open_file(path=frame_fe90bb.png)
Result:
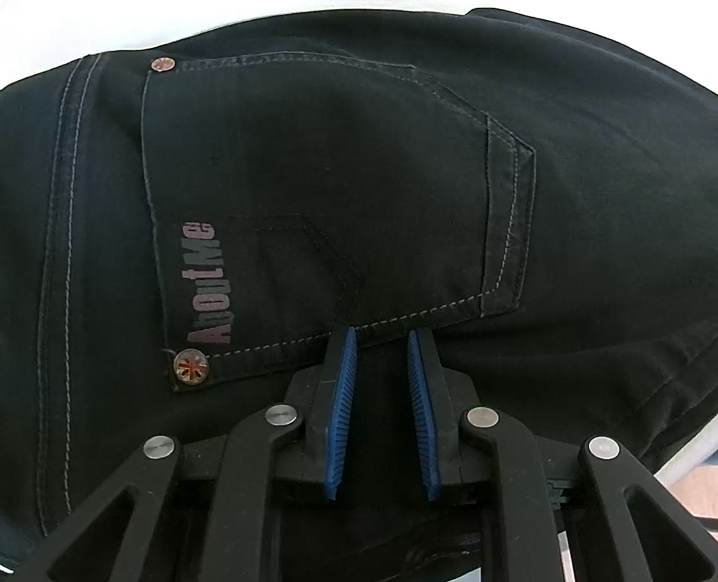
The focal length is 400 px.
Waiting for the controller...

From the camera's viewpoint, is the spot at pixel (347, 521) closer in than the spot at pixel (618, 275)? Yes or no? Yes.
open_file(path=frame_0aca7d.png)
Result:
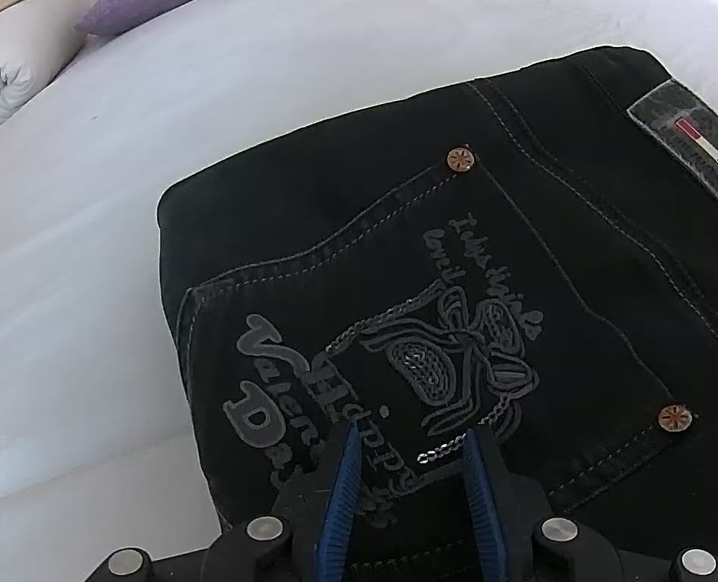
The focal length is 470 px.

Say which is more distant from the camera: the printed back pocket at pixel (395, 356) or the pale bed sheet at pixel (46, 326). The pale bed sheet.
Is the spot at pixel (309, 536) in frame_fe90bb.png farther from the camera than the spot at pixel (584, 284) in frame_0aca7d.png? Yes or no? No.
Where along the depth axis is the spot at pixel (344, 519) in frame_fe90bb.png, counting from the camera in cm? 10.0 centimeters.
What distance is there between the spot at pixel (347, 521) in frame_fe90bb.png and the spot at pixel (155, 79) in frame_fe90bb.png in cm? 17.1 centimeters.
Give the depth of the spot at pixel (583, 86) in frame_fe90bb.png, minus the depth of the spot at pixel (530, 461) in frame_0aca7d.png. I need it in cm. 6.5 centimeters.
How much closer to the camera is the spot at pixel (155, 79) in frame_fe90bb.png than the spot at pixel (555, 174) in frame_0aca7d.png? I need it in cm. 2.7 centimeters.
